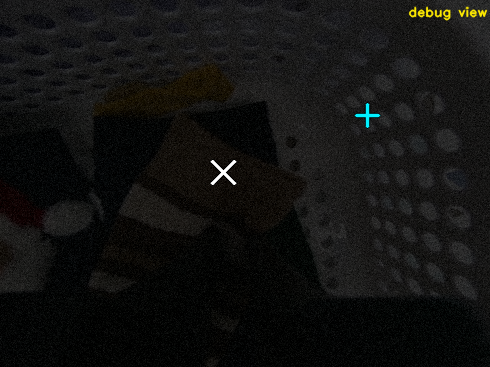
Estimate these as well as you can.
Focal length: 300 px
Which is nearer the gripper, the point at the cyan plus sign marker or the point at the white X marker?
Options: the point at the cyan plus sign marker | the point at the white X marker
the point at the white X marker

